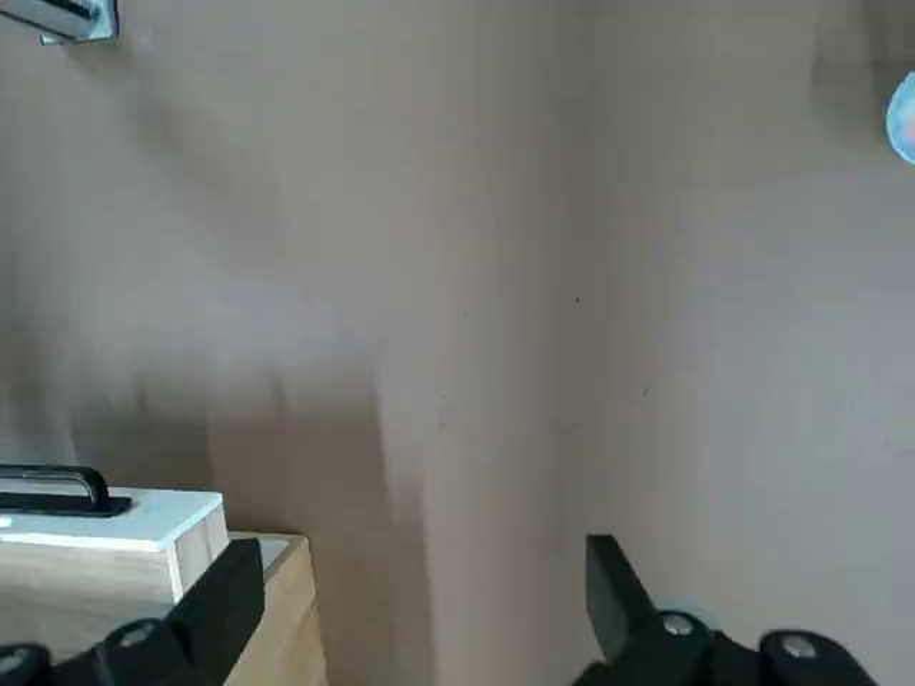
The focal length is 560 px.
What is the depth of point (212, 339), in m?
0.574
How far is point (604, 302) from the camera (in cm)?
48.9
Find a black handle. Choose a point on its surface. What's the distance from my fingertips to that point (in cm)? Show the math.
Where the fingertips would meet: at (428, 539), depth ≈ 15.6 cm
Black handle: at (96, 503), depth ≈ 44.8 cm
Forward = object depth − fingertip depth = 44.8 − 15.6 = 29.2 cm
Right of the fingertips ≈ -28.7 cm
Down from the fingertips ≈ 7.5 cm
Straight-line distance = √(forward² + right² + down²) = √(29.2² + (-28.7)² + 7.5²) = 41.6 cm
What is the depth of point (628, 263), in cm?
47.8
